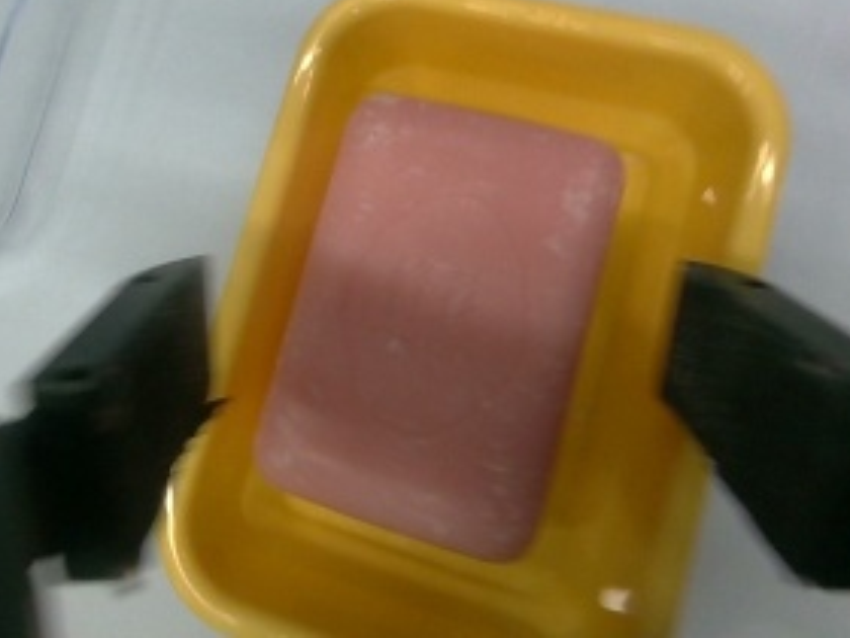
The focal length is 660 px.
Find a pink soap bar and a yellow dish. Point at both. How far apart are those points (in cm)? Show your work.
Pink soap bar: at (441, 311), depth ≈ 11.6 cm
Yellow dish: at (286, 569), depth ≈ 13.3 cm
Gap across the image ≈ 6.1 cm
Depth gap = 13.3 - 11.6 = 1.7 cm
Straight-line distance = sqrt(gap across the image^2 + depth gap^2) = sqrt(6.1^2 + 1.7^2) = 6.3 cm
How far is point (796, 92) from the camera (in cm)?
15.2
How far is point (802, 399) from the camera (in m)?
0.070
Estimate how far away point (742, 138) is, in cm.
12.0
